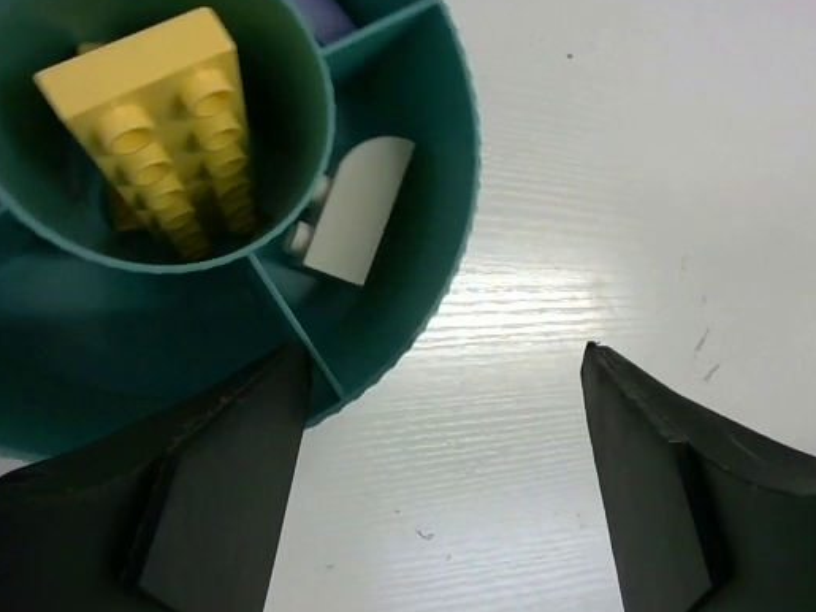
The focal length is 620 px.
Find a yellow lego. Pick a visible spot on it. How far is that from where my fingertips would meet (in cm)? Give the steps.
Where the fingertips would meet: at (443, 360), depth ≈ 14.9 cm
Yellow lego: at (151, 100), depth ≈ 11.3 cm
Ahead = object depth − fingertip depth = 11.3 − 14.9 = -3.6 cm
Right of the fingertips ≈ -5.2 cm
Down from the fingertips ≈ -5.2 cm
Total distance = √(ahead² + right² + down²) = √((-3.6)² + (-5.2)² + (-5.2)²) = 8.2 cm
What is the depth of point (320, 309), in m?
0.214
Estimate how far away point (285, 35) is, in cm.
12.7
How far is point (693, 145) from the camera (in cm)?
31.4
